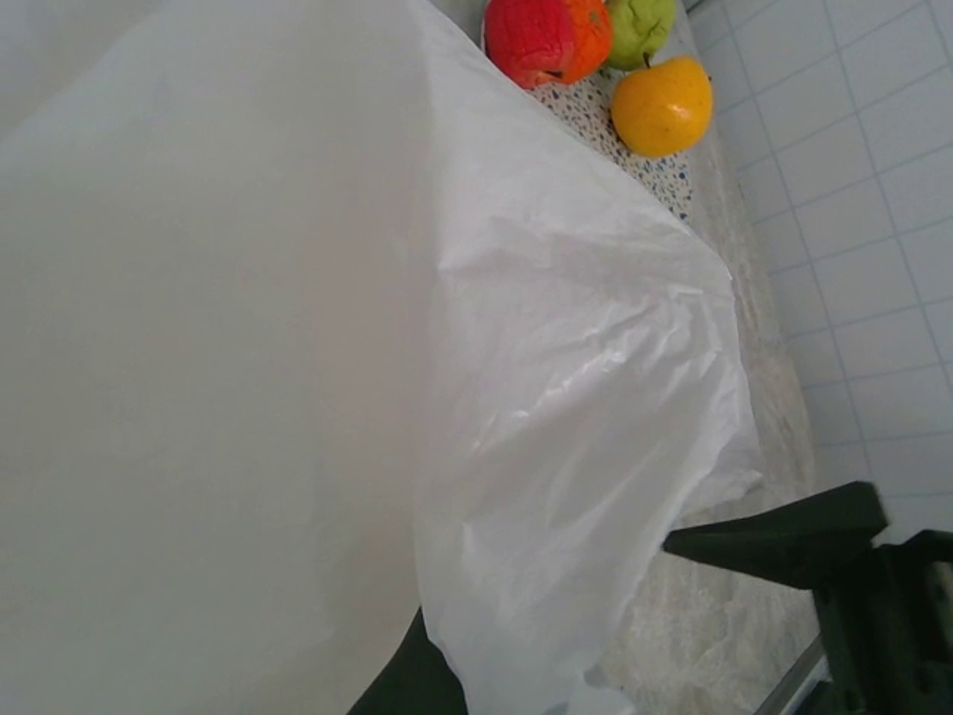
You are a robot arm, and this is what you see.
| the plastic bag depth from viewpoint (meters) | 0.289 |
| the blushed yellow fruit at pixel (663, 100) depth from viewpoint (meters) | 0.444 |
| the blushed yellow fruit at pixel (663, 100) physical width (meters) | 0.078 |
